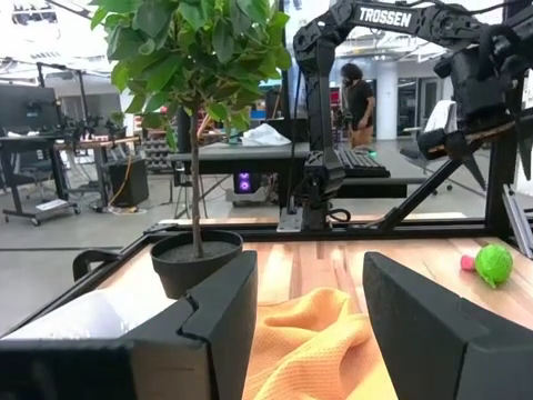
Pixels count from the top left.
The left-right offset of the black pot located at (182,273) with respect to the end effector is 134 mm left.
In the gripper's frame, the black pot located at (182,273) sits relative to its pointing line, up or down, at 186 mm down.
Ignoring sideways offset, the black pot located at (182,273) is ahead of the fingertips along the gripper's axis by 304 mm.
